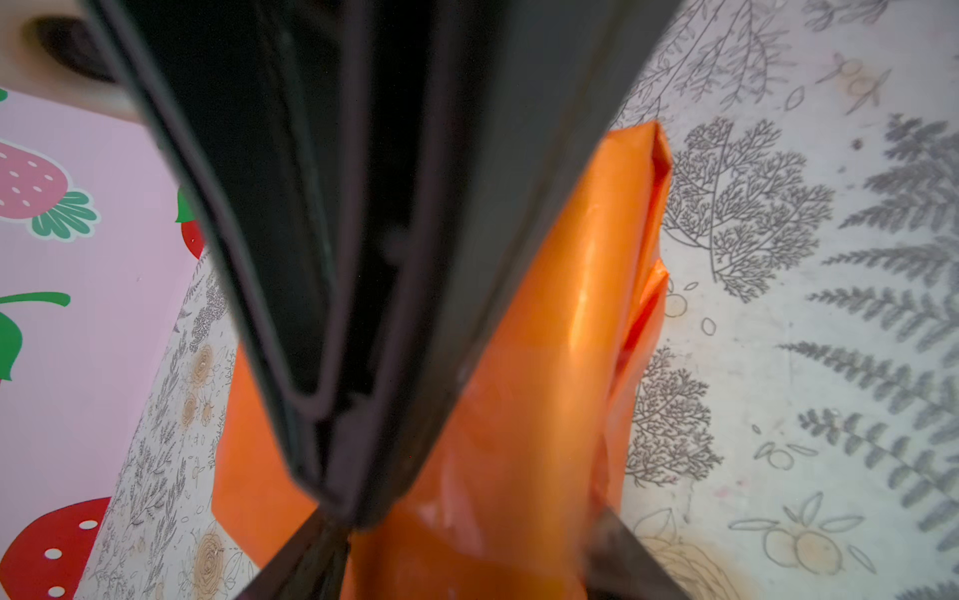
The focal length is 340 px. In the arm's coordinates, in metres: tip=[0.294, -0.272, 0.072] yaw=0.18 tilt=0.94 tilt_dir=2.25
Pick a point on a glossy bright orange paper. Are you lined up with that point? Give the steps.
Glossy bright orange paper: at (524, 467)
Where the gripper would land if lowered straight down: (462, 509)
Gap right in the picture ≈ 0.027 m
Gap up in the picture ≈ 0.012 m
Picture right, in the arm's axes = (cos(yaw), sin(yaw)) = (cos(0.18), sin(0.18)) = (0.984, 0.179)
Picture up, in the arm's axes = (-sin(yaw), cos(yaw)) = (-0.179, 0.984)
Move = gap right × picture right + gap up × picture up = 0.027 × (0.984, 0.179) + 0.012 × (-0.179, 0.984) = (0.024, 0.017) m
Target = tip + move = (0.294, -0.272) + (0.024, 0.017) = (0.318, -0.255) m
Distance to move = √(0.024² + 0.017²) = 0.029 m
Lined up (within 0.02 m)? 0.029 ≥ 0.02, so no
